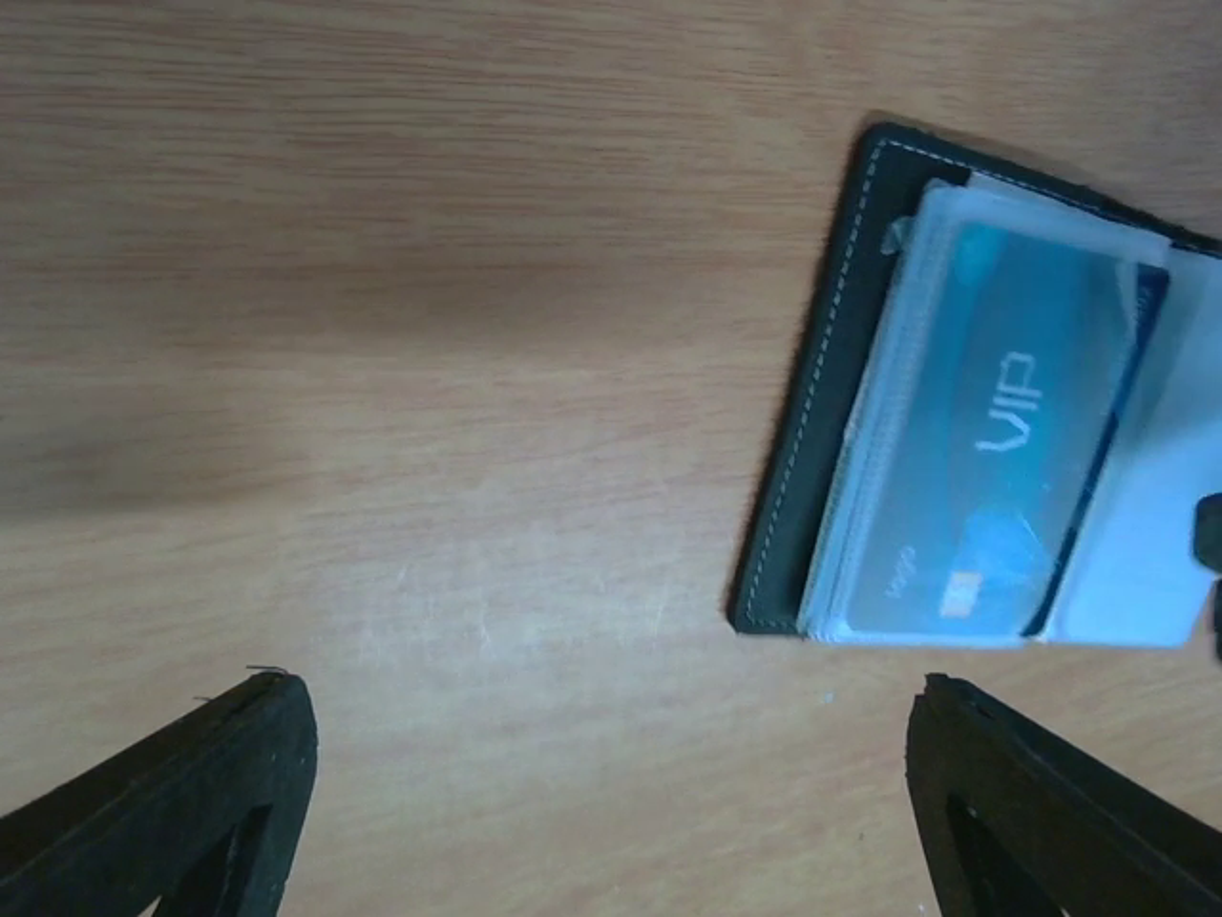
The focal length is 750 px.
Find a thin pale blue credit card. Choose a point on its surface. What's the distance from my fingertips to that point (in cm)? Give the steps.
Where the fingertips would meet: pixel (609, 717), depth ≈ 9.5 cm
Thin pale blue credit card: pixel (1041, 329), depth ≈ 15.1 cm
Forward = object depth − fingertip depth = 15.1 − 9.5 = 5.6 cm
Right of the fingertips ≈ 8.8 cm
Down from the fingertips ≈ -5.9 cm
Total distance = √(forward² + right² + down²) = √(5.6² + 8.8² + (-5.9)²) = 12.0 cm
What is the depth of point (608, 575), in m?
0.149
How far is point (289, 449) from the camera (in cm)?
12.1
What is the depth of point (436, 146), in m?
0.114
